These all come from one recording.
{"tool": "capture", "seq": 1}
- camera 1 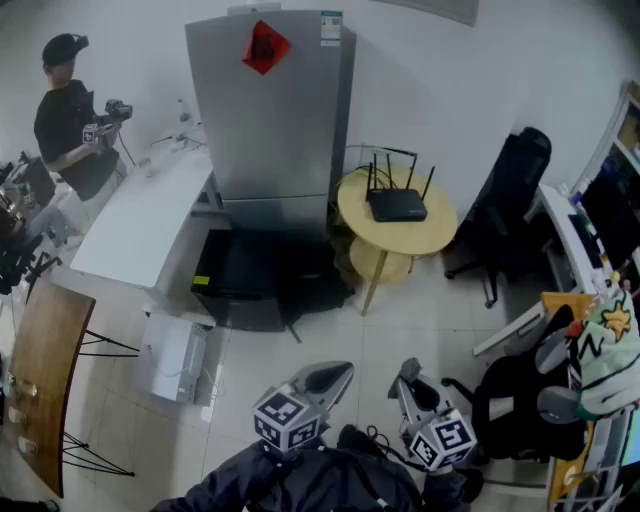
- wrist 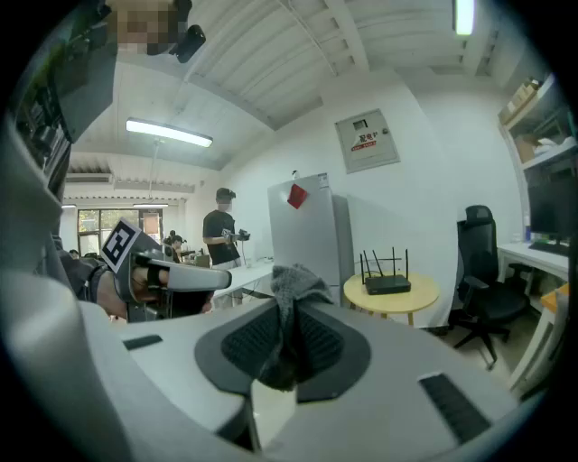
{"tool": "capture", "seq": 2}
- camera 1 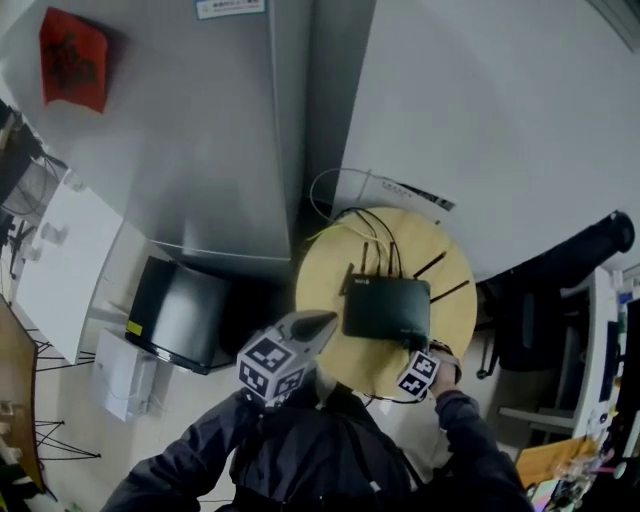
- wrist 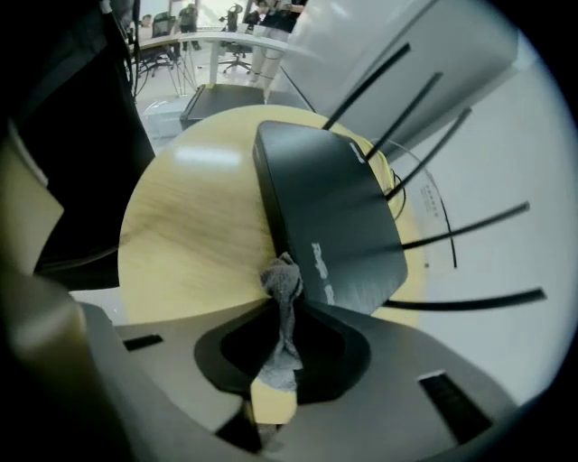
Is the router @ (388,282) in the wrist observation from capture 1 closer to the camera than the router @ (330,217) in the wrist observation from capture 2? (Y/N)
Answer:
N
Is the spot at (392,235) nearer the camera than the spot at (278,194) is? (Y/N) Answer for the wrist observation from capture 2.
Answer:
N
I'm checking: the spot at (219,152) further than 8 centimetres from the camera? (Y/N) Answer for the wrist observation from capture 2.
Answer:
Y
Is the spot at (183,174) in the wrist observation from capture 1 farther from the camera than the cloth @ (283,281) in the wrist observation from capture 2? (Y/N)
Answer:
Y
